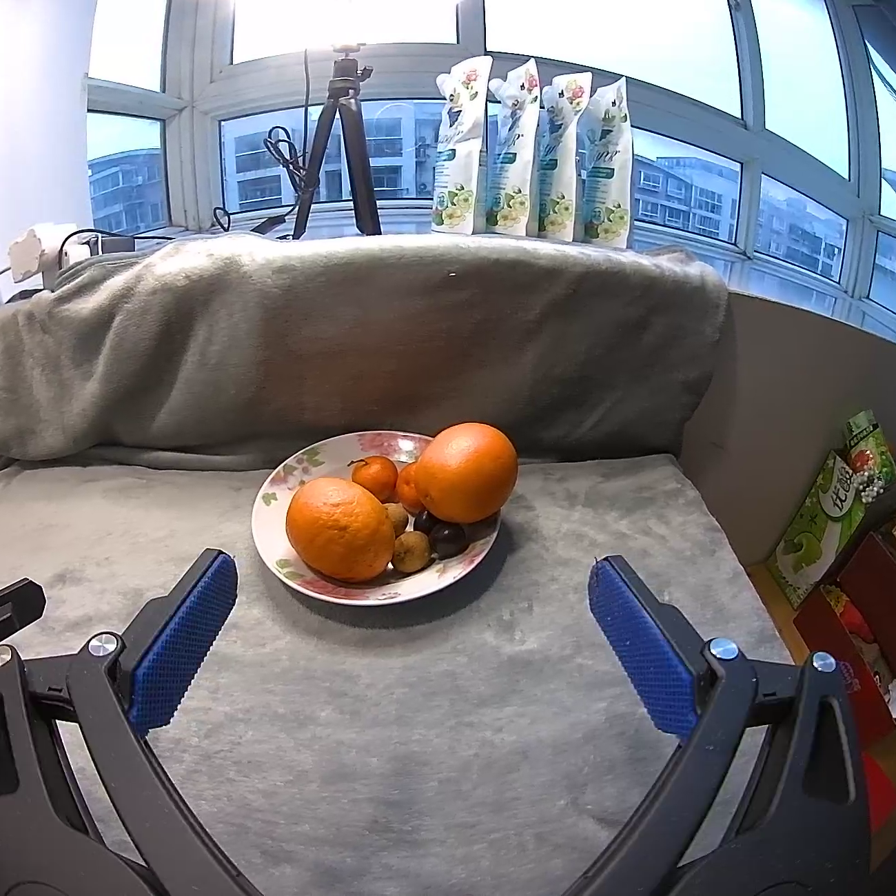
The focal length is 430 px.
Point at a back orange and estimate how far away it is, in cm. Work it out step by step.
Position in the image: (466, 473)
Edges: (429, 511), (505, 435)
Span in pixels = √((505 − 429)² + (511 − 435)²) = 107 px
True span ≈ 6.9 cm
Distance from the camera = focal length × true span / span in pixels = 430 × 6.9 / 107 = 27.7 cm
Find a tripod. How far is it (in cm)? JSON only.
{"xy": [356, 151], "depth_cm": 33.5}
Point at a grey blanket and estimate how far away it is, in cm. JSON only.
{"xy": [476, 724], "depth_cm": 18.5}
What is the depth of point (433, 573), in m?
0.258
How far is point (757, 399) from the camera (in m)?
0.364
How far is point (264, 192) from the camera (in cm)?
96.1
